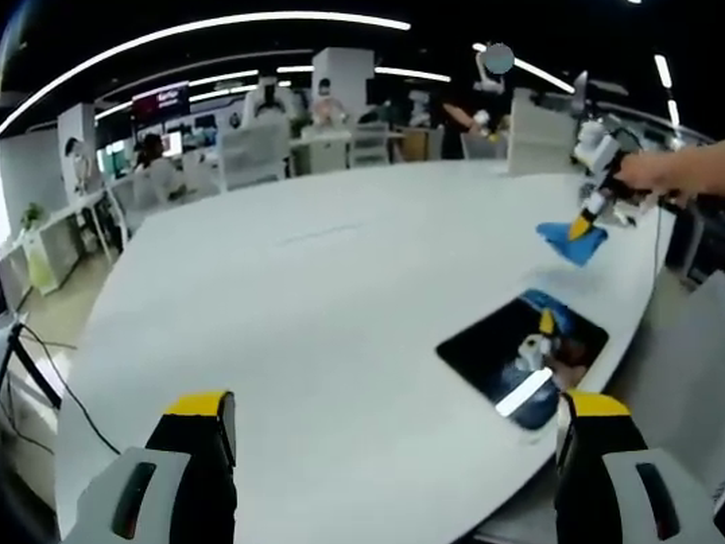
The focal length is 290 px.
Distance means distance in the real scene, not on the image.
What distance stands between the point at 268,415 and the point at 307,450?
2.31 inches

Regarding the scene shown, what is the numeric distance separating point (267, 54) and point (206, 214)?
3876mm

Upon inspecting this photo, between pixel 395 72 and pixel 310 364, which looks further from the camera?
pixel 395 72

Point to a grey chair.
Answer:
(704, 370)

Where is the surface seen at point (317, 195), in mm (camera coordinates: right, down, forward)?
(-153, -252, 925)

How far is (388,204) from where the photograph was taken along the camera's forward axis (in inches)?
32.23

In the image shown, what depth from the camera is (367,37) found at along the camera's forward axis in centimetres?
331.2

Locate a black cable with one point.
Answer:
[66,387]

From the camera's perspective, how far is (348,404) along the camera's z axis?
0.270 metres

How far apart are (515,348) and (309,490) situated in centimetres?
28.0

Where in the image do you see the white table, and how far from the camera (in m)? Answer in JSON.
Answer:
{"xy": [307, 317], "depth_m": 0.395}

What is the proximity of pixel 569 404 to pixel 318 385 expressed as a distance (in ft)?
0.846

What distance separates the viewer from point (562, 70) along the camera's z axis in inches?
114.74

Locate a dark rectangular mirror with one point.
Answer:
(514, 352)

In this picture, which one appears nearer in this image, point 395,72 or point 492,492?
point 492,492

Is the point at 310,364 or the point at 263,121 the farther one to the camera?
the point at 263,121

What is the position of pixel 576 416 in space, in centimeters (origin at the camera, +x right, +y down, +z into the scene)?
(7.2, 5.1, 6.9)

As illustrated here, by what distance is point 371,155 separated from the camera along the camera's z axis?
3117 millimetres

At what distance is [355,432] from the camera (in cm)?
24.1

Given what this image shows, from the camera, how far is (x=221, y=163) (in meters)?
1.722

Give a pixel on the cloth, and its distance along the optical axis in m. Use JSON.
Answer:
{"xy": [577, 249], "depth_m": 0.375}

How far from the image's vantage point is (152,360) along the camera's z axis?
315 mm
